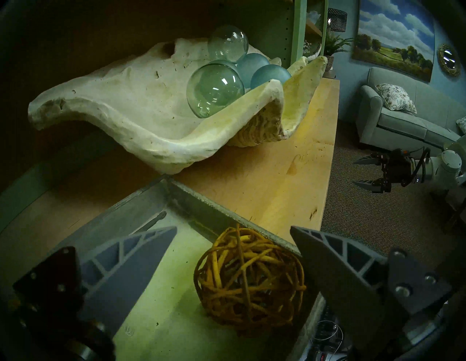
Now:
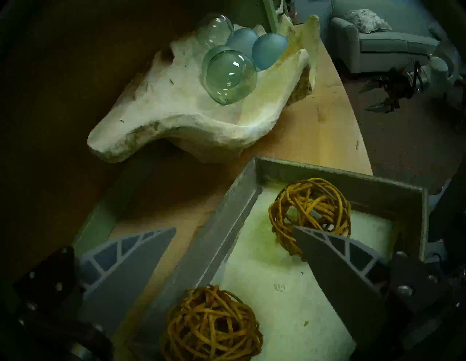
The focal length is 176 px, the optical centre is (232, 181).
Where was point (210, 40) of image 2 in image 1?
[221, 52]
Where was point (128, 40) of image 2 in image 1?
[142, 22]
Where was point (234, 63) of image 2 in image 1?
[223, 79]
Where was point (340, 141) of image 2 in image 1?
[296, 202]
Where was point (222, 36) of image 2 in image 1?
[235, 53]
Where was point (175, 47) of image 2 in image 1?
[180, 44]
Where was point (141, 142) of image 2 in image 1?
[49, 117]
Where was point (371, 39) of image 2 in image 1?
[392, 116]
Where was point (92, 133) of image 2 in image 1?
[42, 94]
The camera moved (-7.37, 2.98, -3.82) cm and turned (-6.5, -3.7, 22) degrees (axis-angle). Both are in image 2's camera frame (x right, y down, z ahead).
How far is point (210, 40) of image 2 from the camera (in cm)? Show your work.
In image 1: (221, 52)
Lens distortion: too large to triangulate
Estimated depth ~ 40.4 cm
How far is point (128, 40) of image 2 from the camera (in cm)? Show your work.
In image 1: (142, 22)
Lens distortion: too large to triangulate
Estimated depth ~ 35.7 cm
